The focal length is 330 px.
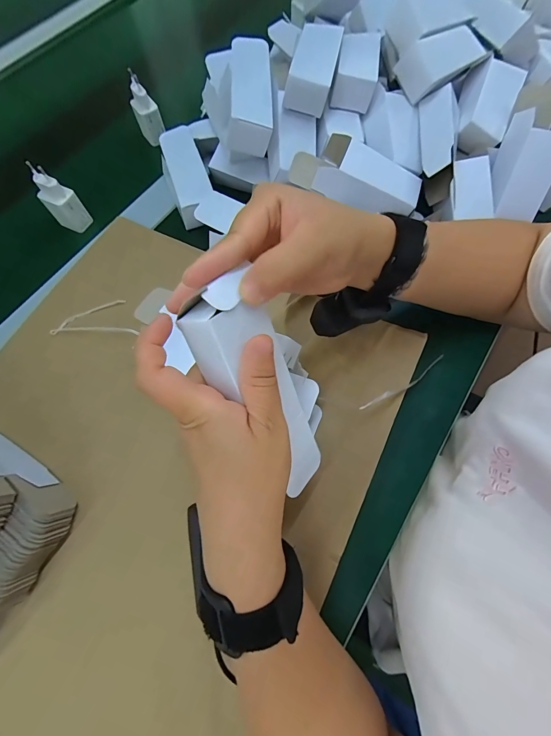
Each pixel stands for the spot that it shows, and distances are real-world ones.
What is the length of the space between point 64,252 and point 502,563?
0.676 meters

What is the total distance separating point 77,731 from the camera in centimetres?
30.7

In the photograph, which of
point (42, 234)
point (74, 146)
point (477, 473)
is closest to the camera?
point (477, 473)

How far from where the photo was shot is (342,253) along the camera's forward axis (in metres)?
0.183

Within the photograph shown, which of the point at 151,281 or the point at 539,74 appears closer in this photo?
the point at 539,74

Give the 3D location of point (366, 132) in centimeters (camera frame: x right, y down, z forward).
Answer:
(10.2, -26.5, 36.6)

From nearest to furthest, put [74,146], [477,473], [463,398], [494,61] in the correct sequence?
1. [477,473]
2. [463,398]
3. [494,61]
4. [74,146]

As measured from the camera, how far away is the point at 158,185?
427 mm

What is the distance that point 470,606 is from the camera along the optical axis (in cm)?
15.2

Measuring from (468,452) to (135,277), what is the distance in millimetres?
569

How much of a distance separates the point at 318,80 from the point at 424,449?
0.373 m

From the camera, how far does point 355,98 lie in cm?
35.6

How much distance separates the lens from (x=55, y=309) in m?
0.532

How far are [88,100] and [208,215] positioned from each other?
495 millimetres

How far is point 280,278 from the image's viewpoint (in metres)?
0.171

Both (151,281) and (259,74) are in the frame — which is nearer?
(259,74)

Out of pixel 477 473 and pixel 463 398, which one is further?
pixel 463 398

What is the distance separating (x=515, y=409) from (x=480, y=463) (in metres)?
0.043

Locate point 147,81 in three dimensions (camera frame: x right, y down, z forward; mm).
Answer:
(-794, -1769, 2015)

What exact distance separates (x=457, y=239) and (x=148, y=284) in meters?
0.504

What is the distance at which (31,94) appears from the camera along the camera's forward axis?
530mm

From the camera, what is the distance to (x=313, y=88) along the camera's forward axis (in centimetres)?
32.3

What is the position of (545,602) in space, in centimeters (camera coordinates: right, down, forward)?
(11.0, 9.5, 13.3)
